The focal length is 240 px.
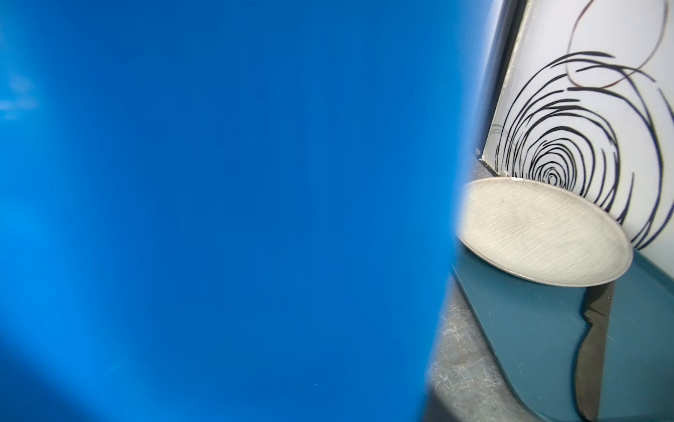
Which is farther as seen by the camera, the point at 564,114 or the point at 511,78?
the point at 511,78

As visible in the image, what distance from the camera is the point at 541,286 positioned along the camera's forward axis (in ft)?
0.934

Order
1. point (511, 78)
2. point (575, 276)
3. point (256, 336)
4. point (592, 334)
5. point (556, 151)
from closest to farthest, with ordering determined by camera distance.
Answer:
point (256, 336)
point (592, 334)
point (575, 276)
point (556, 151)
point (511, 78)

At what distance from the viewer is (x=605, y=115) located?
316 millimetres

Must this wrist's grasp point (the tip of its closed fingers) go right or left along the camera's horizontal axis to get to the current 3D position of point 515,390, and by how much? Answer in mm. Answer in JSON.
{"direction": "right", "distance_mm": 171}

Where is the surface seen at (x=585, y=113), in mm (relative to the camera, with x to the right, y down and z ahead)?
(372, -131, 342)

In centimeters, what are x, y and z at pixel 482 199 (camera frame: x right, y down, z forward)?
(25.4, -1.6, 39.2)

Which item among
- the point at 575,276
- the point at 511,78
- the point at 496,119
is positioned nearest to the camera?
the point at 575,276

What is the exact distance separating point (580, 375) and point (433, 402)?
278 mm

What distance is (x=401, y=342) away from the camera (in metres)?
0.187

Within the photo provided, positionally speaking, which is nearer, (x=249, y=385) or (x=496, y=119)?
(x=249, y=385)

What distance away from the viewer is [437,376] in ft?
0.776

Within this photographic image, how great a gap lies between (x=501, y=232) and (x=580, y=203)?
12.8cm

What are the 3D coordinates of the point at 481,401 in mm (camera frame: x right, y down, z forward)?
(140, 165, 217)

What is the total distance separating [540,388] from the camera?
0.217 meters

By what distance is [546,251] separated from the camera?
1.014 ft

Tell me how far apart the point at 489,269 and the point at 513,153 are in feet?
1.024

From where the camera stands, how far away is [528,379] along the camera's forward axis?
22.3 cm

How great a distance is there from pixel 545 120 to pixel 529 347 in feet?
1.197

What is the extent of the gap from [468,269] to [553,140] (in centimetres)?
28.0

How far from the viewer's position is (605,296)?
263 millimetres

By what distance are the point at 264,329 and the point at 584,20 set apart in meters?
0.543

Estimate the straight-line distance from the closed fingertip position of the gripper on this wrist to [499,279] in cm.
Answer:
29.5

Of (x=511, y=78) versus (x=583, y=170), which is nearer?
(x=583, y=170)

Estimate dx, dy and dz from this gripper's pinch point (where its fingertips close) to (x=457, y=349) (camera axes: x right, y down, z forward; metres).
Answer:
(0.136, 0.088, 0.156)

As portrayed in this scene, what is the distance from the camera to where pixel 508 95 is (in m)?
0.492

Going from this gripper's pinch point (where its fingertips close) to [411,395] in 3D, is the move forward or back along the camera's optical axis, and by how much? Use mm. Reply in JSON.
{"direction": "back", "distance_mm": 28}
